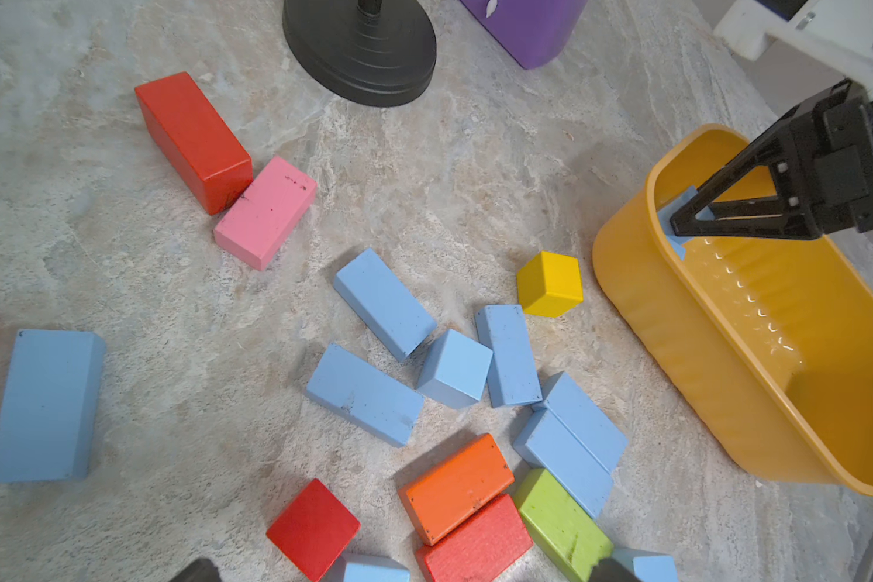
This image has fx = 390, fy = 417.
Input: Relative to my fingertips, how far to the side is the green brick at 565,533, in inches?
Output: 3.4 in right
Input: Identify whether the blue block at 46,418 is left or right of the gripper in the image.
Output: Left
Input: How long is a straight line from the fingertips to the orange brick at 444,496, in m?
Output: 0.109 m
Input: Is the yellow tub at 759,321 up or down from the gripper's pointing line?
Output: Down
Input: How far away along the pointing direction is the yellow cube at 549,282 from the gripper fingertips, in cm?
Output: 17.1 cm
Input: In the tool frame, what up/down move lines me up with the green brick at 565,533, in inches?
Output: 3.7 in down
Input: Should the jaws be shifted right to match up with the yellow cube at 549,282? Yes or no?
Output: Yes
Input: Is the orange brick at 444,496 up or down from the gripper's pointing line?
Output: Down
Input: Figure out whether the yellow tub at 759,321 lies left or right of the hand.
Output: Right
